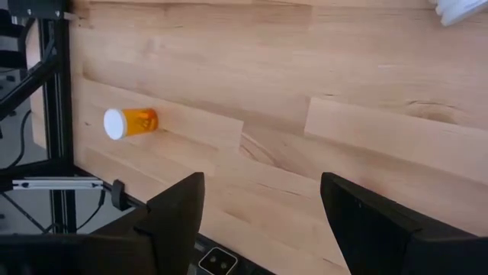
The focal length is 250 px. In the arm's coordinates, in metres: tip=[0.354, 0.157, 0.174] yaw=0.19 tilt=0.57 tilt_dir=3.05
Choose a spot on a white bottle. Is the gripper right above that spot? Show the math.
White bottle: pixel (451, 14)
Where the gripper would land: (342, 126)
Offset right in the image ≈ 0.074 m
Offset up in the image ≈ 0.093 m
Image right, in the arm's axes = (cos(yaw), sin(yaw)) = (cos(0.19), sin(0.19)) = (0.982, 0.189)
Image up, in the arm's axes = (-sin(yaw), cos(yaw)) = (-0.189, 0.982)
Move = offset right × image right + offset up × image up = 0.074 × (0.982, 0.189) + 0.093 × (-0.189, 0.982) = (0.055, 0.105) m
Target = tip + move = (0.354, 0.157) + (0.055, 0.105) = (0.409, 0.262) m
Length of the move = √(0.055² + 0.105²) = 0.119 m
Lined up (within 0.02 m)? 0.119 ≥ 0.02, so no
